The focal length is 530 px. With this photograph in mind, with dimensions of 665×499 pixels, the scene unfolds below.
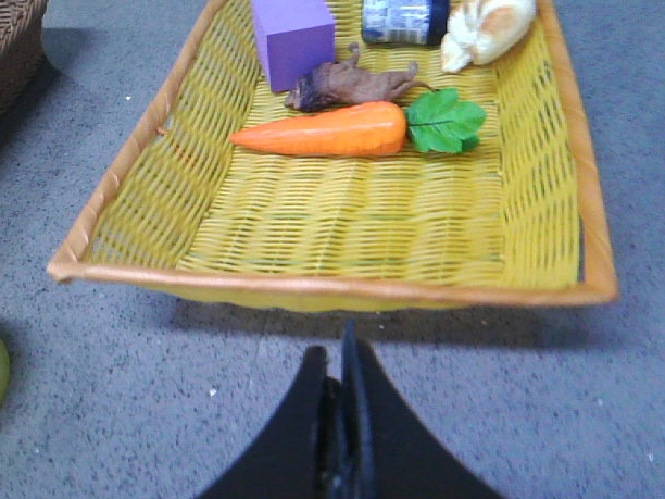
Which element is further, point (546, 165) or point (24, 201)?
point (24, 201)

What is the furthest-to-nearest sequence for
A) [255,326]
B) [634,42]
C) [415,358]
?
[634,42]
[255,326]
[415,358]

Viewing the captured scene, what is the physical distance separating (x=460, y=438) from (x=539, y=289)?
94 mm

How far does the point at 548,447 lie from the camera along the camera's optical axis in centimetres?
28.7

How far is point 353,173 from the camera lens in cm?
41.1

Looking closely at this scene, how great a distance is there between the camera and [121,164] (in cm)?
34.6

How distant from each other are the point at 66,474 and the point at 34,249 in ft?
0.59

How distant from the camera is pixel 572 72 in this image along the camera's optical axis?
36.1 centimetres

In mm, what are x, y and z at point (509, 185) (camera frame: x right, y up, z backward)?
(124, 45, -378)

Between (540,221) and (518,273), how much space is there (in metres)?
0.03

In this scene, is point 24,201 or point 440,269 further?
point 24,201

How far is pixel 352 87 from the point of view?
1.438 ft

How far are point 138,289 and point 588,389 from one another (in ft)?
0.95

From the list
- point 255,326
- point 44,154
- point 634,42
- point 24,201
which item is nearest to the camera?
point 255,326

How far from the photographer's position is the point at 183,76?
1.380 ft

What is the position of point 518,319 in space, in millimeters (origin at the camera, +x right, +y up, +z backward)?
(115, -43, -334)

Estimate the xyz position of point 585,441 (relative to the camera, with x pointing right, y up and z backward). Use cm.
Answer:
(13.3, -10.1, -28.7)

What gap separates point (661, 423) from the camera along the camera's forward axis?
29.0 cm

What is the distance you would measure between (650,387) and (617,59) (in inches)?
12.67

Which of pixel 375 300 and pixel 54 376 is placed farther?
pixel 54 376

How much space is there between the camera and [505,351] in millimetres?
322

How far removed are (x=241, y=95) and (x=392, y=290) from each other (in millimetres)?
280

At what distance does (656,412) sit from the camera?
0.964ft
